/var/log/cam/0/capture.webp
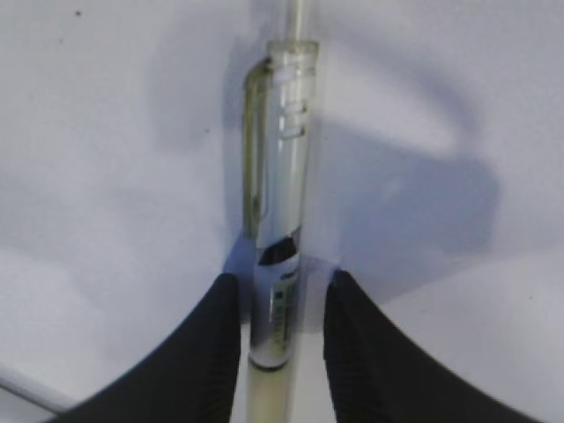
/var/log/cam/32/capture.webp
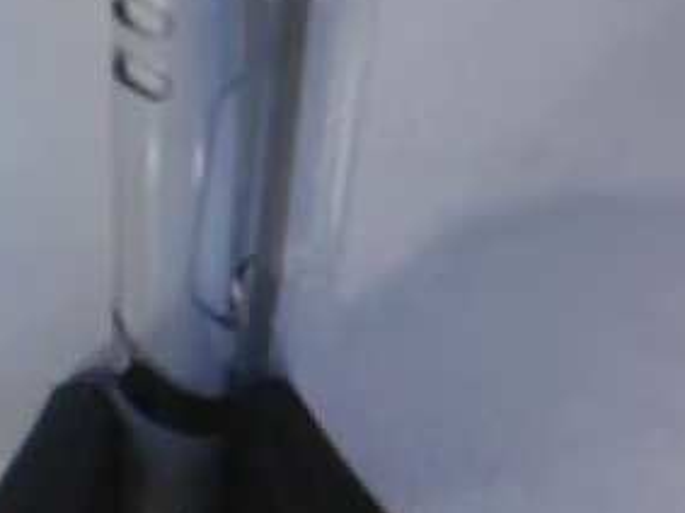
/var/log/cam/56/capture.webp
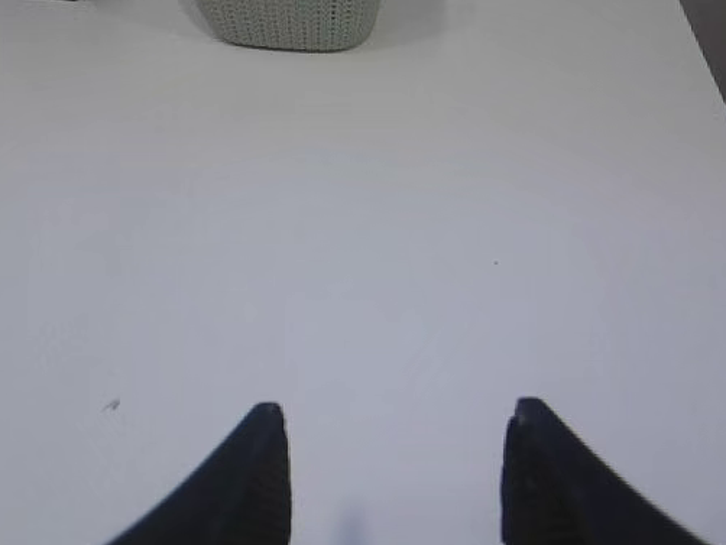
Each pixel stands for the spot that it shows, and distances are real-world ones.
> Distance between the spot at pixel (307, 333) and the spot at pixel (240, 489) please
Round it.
about 30 centimetres
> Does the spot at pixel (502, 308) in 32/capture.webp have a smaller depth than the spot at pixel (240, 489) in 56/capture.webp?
no
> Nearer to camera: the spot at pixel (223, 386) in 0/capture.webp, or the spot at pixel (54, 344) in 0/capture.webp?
the spot at pixel (223, 386) in 0/capture.webp
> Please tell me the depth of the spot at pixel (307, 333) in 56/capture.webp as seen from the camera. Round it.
about 39 centimetres
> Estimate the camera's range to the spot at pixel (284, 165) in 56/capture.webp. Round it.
about 47 centimetres
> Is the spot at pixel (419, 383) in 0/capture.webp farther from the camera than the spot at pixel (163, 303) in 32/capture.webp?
no
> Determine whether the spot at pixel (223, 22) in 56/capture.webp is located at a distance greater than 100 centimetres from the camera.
no
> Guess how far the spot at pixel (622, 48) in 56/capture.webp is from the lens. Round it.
about 56 centimetres
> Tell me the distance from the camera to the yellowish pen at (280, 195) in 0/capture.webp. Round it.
about 10 centimetres
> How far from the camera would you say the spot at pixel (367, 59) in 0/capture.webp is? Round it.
about 10 centimetres
